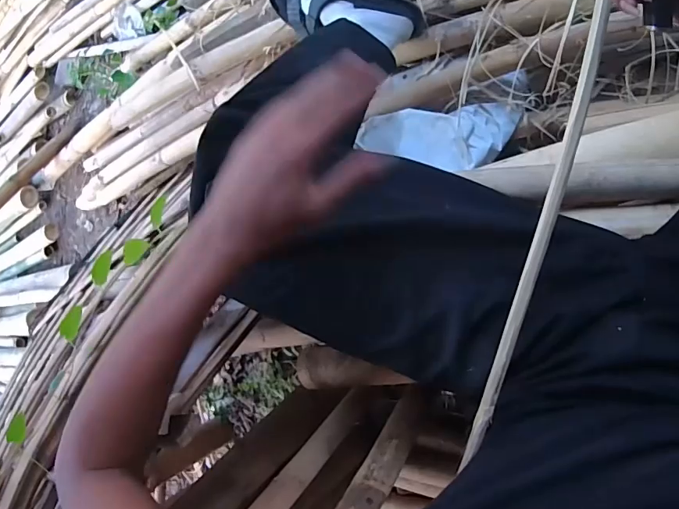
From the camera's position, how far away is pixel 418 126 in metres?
0.69

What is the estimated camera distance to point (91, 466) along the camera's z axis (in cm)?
29.8

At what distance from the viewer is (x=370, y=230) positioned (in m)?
0.41

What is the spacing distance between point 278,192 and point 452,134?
1.305 ft

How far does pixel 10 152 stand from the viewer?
1.84m

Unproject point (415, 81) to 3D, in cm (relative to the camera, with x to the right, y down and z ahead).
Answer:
(11.6, -28.2, 73.5)

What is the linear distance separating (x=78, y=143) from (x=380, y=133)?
1.18m

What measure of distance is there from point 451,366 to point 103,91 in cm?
163.7

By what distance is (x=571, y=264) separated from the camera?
14.19 inches

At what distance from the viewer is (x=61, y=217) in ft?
5.88

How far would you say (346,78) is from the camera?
0.36 meters

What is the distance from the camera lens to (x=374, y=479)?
53.8cm

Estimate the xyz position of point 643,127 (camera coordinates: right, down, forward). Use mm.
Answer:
(326, -151, 439)

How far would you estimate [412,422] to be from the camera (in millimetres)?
656

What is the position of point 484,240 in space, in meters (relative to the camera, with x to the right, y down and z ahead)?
(0.118, -0.013, 0.382)
